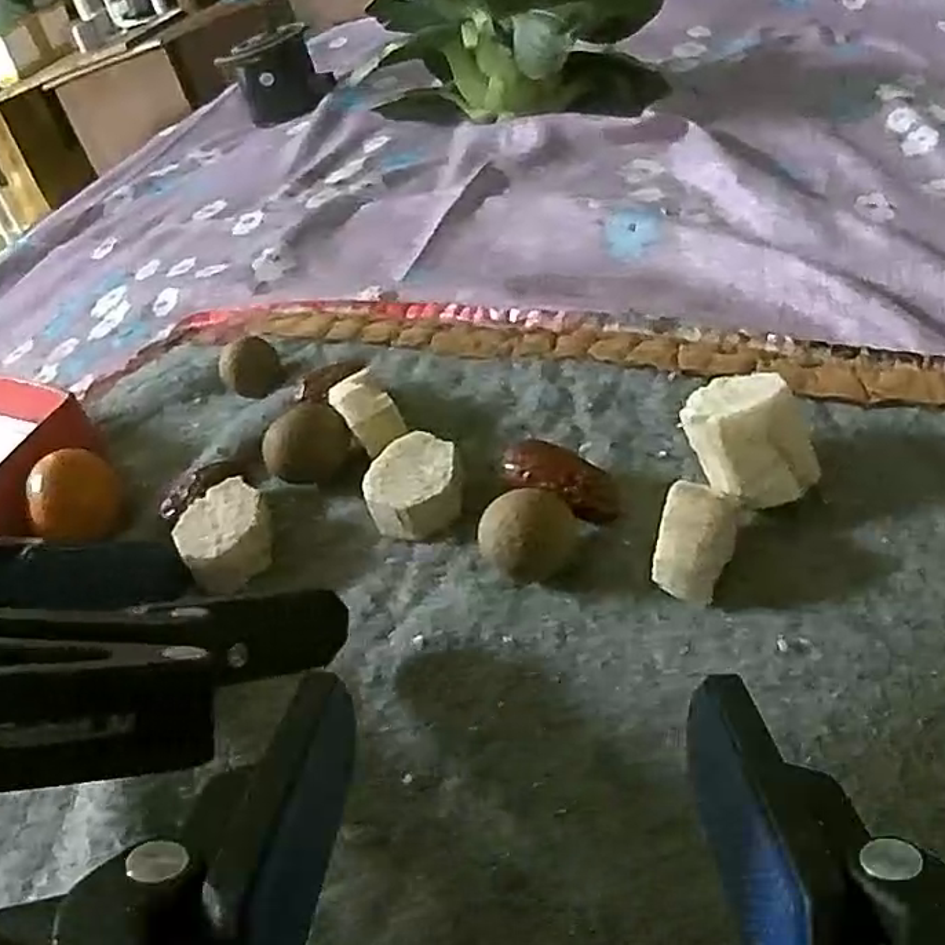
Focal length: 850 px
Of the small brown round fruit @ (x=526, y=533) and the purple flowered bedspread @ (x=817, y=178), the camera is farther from the purple flowered bedspread.
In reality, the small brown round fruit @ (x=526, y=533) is 2 cm wide.
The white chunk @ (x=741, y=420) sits 19 cm from the camera.
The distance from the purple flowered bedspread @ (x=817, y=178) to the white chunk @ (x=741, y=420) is 19 cm.
